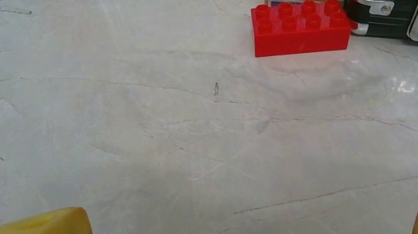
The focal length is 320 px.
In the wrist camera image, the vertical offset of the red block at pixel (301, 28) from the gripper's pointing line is 25 mm up.
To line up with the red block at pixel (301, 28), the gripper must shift right.
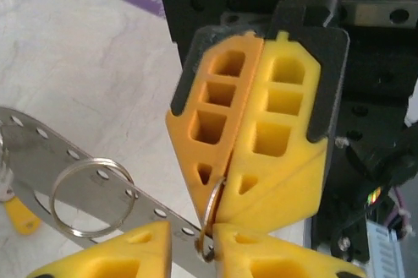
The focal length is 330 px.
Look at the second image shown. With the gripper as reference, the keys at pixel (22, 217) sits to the left.
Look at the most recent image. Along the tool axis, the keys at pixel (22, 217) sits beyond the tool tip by 165 mm.
